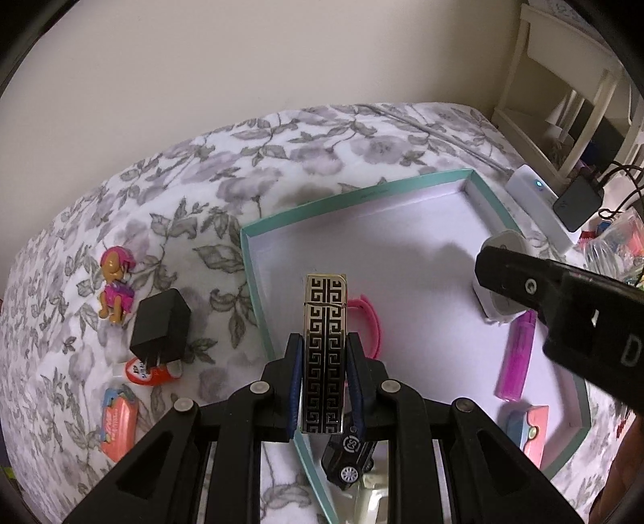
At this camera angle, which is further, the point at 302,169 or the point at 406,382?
the point at 302,169

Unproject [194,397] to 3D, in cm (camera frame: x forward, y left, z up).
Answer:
(15.7, 9.8, -9.2)

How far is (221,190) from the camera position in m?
0.238

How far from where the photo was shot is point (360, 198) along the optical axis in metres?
0.196

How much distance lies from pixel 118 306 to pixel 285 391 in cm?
20.0

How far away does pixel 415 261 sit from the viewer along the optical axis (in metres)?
0.190

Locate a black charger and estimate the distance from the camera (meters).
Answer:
(160, 329), 0.139 meters

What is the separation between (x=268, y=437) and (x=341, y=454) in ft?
0.242

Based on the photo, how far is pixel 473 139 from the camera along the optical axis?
0.269 m

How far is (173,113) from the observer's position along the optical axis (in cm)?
26.1

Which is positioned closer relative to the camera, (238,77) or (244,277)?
(244,277)

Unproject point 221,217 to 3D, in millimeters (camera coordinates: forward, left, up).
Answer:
(222, 96, 58)

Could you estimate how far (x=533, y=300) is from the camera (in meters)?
0.061

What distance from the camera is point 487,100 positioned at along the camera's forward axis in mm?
315

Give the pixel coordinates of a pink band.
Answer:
[372, 321]

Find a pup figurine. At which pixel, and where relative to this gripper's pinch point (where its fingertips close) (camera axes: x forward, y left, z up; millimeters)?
(114, 288), offset (44, 195, 24)

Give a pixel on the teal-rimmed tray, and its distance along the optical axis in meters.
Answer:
[358,198], 0.195 meters

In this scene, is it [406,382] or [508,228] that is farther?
[508,228]

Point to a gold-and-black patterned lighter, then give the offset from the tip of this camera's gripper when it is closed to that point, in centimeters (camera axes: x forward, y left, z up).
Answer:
[324,346], offset (-1.7, -0.2, 0.2)

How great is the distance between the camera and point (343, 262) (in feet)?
0.634

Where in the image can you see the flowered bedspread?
[193, 193]

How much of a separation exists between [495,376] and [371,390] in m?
0.141

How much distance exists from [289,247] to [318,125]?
7.52 inches
